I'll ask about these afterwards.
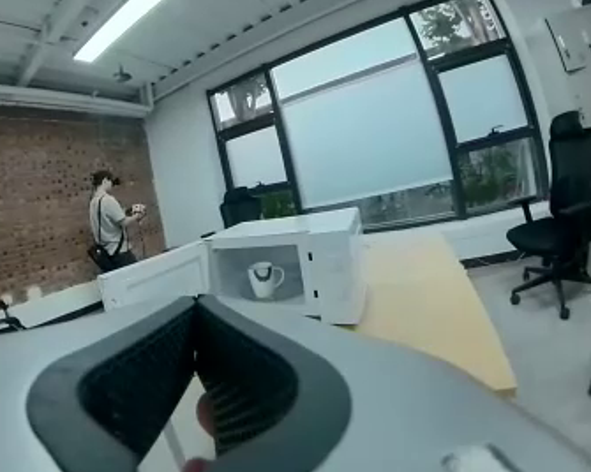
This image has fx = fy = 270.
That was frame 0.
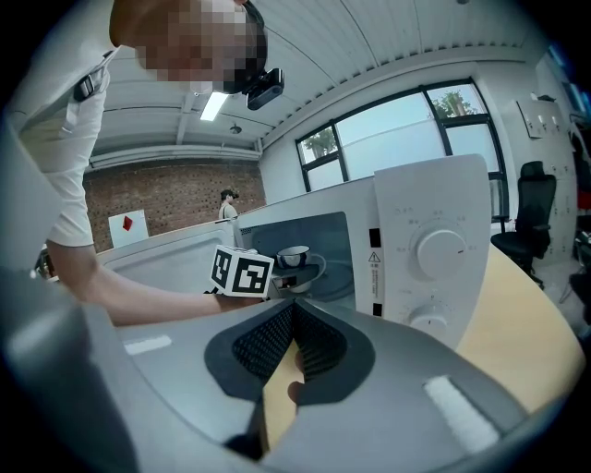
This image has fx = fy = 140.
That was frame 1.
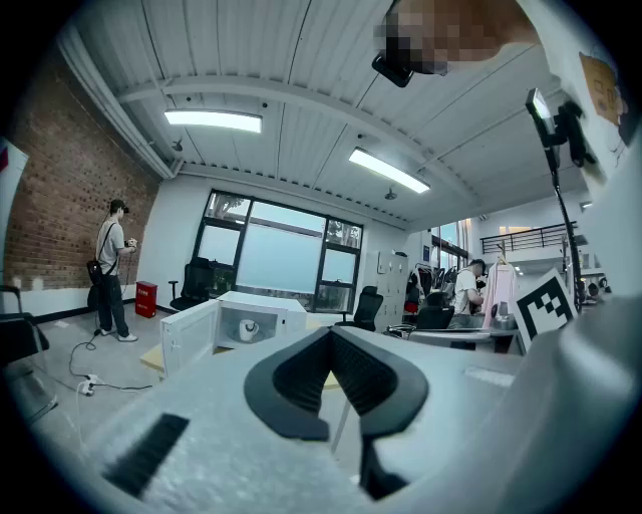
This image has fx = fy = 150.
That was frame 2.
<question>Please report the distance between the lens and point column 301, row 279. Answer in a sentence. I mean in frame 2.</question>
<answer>The camera is separated from point column 301, row 279 by 311 centimeters.</answer>
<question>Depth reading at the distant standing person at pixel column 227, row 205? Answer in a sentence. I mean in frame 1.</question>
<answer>The photo places the distant standing person at pixel column 227, row 205 at a depth of 193 centimeters.</answer>
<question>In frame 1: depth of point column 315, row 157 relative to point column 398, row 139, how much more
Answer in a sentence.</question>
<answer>From the viewpoint, point column 315, row 157 is farther than point column 398, row 139 by approximately 103 centimeters.</answer>
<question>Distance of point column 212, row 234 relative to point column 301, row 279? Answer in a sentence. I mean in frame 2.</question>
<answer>The real-world distance between point column 301, row 279 and point column 212, row 234 is approximately 206 centimeters.</answer>
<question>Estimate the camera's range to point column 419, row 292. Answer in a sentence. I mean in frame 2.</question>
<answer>Point column 419, row 292 is at a depth of 330 centimeters.</answer>
